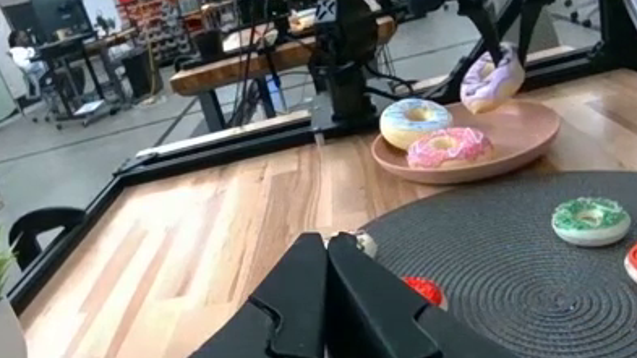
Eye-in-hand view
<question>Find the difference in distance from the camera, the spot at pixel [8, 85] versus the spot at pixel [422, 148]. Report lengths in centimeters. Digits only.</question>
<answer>358.5</answer>
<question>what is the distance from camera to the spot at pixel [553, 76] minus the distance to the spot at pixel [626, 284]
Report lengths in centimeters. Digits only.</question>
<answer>37.8</answer>
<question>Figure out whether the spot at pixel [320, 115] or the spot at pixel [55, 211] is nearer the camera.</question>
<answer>spot at pixel [55, 211]</answer>
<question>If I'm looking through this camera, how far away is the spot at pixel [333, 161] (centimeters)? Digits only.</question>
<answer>68.8</answer>
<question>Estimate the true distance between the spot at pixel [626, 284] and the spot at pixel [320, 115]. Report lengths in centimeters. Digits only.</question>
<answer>52.4</answer>
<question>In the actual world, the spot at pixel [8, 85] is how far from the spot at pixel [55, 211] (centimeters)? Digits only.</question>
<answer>416.8</answer>
